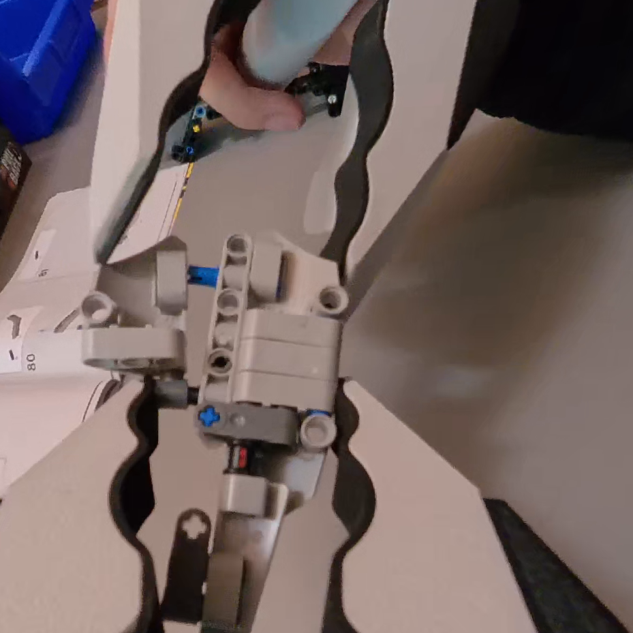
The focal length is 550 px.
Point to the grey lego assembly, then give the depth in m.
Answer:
[251,353], 0.123 m

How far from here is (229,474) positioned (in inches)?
4.40

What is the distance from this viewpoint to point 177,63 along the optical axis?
13.7 centimetres

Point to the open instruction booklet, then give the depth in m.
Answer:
(24, 339), 0.324 m

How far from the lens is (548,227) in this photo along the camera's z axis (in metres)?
0.300

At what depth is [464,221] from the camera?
1.044 feet

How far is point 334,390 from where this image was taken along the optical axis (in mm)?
125

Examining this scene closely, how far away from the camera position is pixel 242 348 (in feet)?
0.409

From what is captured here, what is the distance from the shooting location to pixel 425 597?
0.072m

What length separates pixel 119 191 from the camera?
0.130m

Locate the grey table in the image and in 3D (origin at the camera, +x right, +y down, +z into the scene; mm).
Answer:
(548, 326), at (100, 9, 262)
